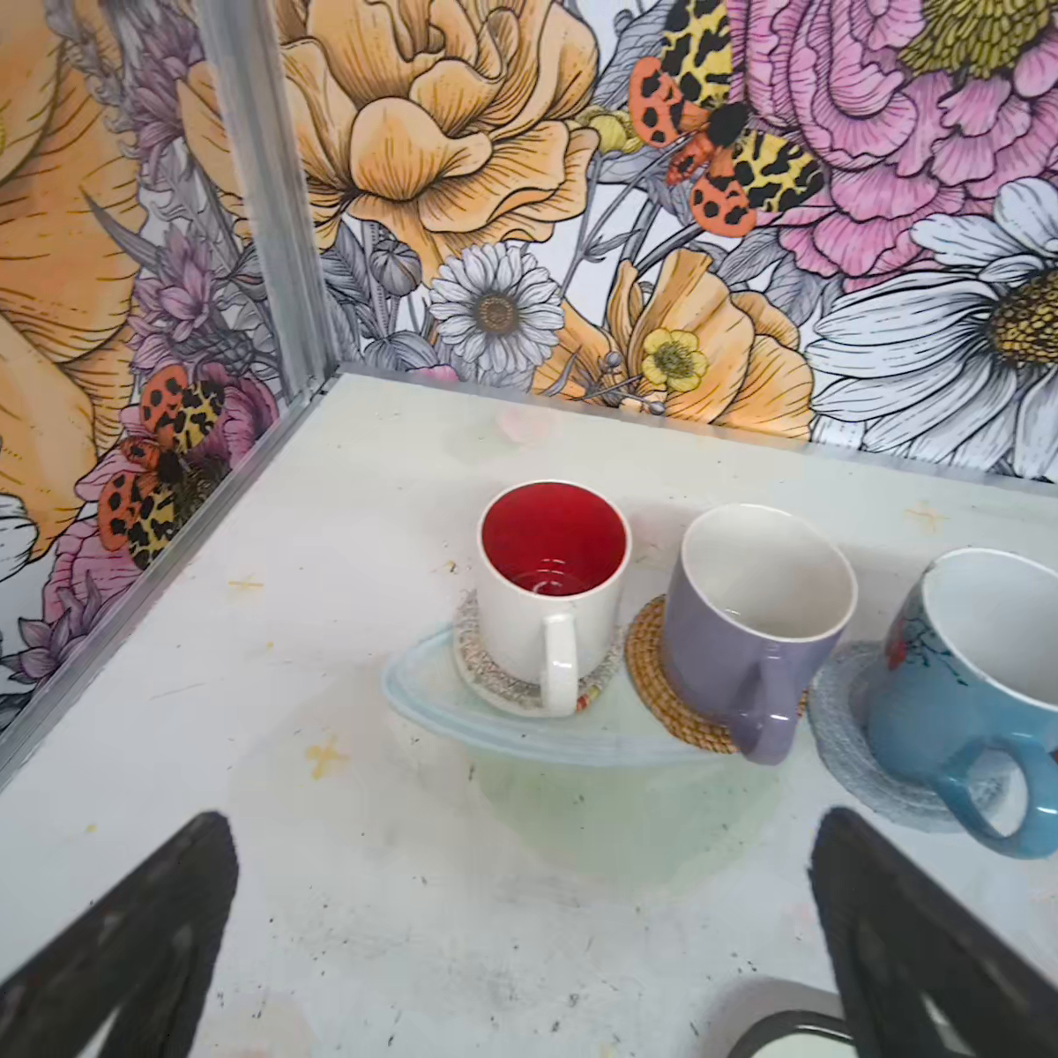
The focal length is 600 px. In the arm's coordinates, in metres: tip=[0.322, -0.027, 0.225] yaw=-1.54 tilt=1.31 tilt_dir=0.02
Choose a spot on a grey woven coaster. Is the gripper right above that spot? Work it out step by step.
Grey woven coaster: at (842, 724)
Where the gripper would land: below the picture
Offset right in the picture ≈ 0.192 m
Offset up in the picture ≈ 0.140 m
Picture right, in the arm's axes = (cos(yaw), sin(yaw)) = (cos(-1.54), sin(-1.54)) = (0.031, -1.000)
Picture up, in the arm's axes = (-sin(yaw), cos(yaw)) = (1.000, 0.031)
Move = offset right * picture right + offset up * picture up = 0.192 * (0.031, -1.000) + 0.140 * (1.000, 0.031) = (0.146, -0.188) m
Target = tip + move = (0.322, -0.027) + (0.146, -0.188) = (0.468, -0.215) m
Distance to move = sqrt(0.146^2 + (-0.188)^2) = 0.238 m
Lined up (within 0.02 m)? 0.238 >= 0.02, so no
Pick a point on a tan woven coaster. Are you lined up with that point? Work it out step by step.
Tan woven coaster: at (655, 677)
Where the gripper would land: below the picture
Offset right in the picture ≈ 0.089 m
Offset up in the picture ≈ 0.167 m
Picture right, in the arm's axes = (cos(yaw), sin(yaw)) = (cos(-1.54), sin(-1.54)) = (0.031, -1.000)
Picture up, in the arm's axes = (-sin(yaw), cos(yaw)) = (1.000, 0.031)
Move = offset right * picture right + offset up * picture up = 0.089 * (0.031, -1.000) + 0.167 * (1.000, 0.031) = (0.170, -0.084) m
Target = tip + move = (0.322, -0.027) + (0.170, -0.084) = (0.492, -0.111) m
Distance to move = sqrt(0.170^2 + (-0.084)^2) = 0.190 m
Lined up (within 0.02 m)? 0.190 >= 0.02, so no
